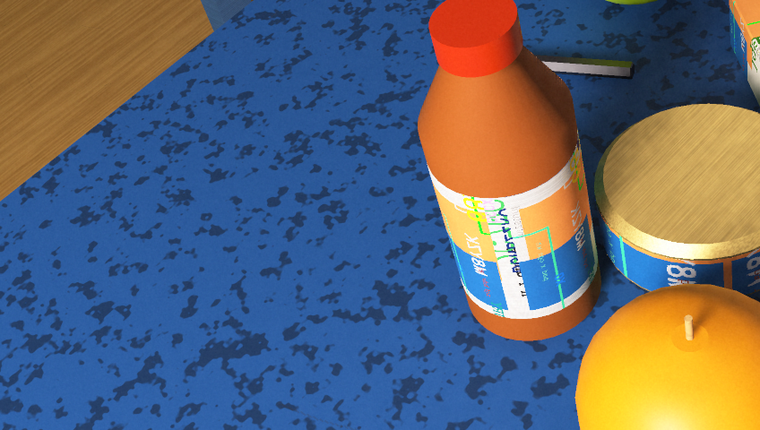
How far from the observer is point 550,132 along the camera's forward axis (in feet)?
1.35

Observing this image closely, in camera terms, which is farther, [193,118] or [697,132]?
[193,118]

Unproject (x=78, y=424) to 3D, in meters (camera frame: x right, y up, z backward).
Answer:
(-0.129, -0.089, -0.510)

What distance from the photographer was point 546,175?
0.42 m

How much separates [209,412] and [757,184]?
24.0 cm

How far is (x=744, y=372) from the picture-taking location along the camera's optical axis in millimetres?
372

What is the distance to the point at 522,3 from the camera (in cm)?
63.0

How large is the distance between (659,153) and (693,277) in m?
0.06

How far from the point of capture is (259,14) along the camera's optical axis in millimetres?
678

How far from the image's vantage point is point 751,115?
491 millimetres

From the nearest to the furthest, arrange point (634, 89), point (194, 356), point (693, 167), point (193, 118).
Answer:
point (693, 167) → point (194, 356) → point (634, 89) → point (193, 118)

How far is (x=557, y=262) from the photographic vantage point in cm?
45.3

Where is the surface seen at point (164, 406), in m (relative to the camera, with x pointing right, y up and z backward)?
(-0.091, -0.081, -0.506)

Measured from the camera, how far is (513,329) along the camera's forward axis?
48.1 centimetres

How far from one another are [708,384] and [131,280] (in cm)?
29.0

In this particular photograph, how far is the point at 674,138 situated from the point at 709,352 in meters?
0.14

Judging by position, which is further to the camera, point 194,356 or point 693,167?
point 194,356

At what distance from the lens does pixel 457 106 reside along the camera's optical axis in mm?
409

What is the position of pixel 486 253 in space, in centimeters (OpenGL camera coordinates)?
(4.0, -1.5, -44.9)

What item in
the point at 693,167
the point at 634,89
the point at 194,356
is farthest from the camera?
the point at 634,89

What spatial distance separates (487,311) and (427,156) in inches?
3.23

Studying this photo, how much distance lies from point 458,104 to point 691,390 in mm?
121
